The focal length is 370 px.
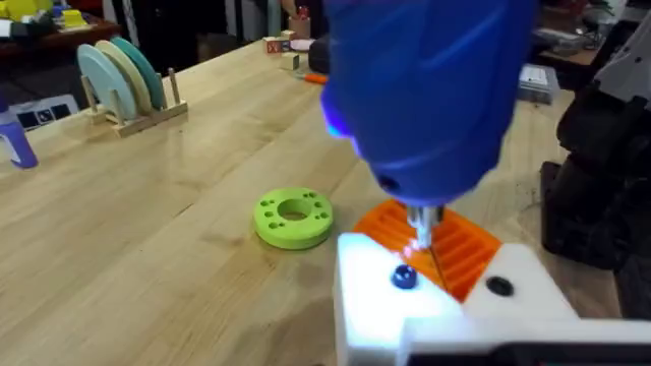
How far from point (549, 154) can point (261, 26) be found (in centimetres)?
253.9

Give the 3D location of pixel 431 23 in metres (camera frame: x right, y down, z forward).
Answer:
(0.022, -0.033, 0.075)

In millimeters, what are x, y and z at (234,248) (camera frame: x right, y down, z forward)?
(-92, 64, 385)

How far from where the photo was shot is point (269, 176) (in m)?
0.493

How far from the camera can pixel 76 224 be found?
40.1 cm

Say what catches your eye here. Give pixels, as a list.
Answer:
- white holder (376, 305)

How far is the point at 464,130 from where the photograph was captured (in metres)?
0.088

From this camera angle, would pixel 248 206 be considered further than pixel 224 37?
No

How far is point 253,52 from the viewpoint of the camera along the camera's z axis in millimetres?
917

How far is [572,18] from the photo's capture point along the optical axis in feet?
5.201

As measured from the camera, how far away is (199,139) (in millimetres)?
561

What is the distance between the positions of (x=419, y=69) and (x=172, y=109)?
1.961ft

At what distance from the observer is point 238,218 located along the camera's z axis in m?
0.424

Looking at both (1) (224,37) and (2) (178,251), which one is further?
(1) (224,37)

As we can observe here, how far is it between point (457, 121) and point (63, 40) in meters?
1.595

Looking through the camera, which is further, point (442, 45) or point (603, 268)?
point (603, 268)

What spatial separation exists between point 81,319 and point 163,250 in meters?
0.091

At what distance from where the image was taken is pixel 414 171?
0.097m
